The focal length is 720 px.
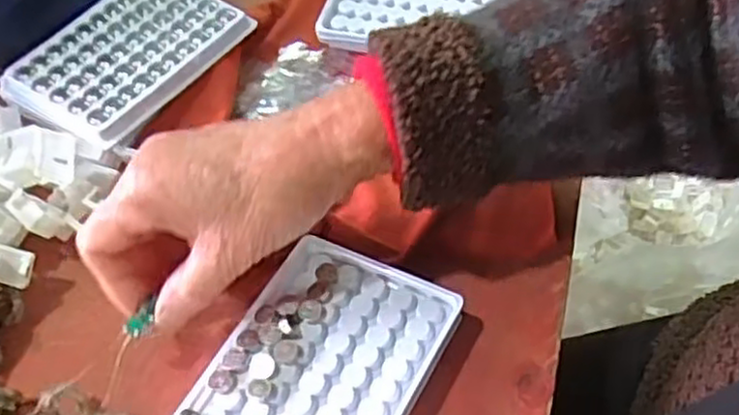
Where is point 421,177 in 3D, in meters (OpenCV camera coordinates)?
(0.024, -0.013, 0.326)

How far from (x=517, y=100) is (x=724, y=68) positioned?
0.327ft

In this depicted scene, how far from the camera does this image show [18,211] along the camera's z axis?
1.363ft

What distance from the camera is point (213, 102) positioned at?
0.468 m

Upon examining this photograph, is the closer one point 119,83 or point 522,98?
point 522,98

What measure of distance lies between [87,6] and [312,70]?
157mm

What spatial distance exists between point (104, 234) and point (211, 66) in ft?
0.553

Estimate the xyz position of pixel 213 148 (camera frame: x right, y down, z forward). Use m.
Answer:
(-0.067, -0.025, 0.335)

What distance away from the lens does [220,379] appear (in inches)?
13.74

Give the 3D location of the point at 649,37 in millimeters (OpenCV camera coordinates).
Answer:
(127, -77, 320)

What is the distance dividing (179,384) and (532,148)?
0.211 meters

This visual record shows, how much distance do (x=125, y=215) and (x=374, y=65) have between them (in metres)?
0.126

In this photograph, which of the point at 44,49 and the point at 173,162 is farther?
the point at 44,49

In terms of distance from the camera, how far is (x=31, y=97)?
0.468 m

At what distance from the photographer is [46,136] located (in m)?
0.425

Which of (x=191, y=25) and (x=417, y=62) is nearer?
(x=417, y=62)

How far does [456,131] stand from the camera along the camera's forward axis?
0.318 metres

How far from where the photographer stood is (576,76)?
1.045 feet

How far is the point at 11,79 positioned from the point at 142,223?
19.7cm

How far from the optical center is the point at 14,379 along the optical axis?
0.395 meters

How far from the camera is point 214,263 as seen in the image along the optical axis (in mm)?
339
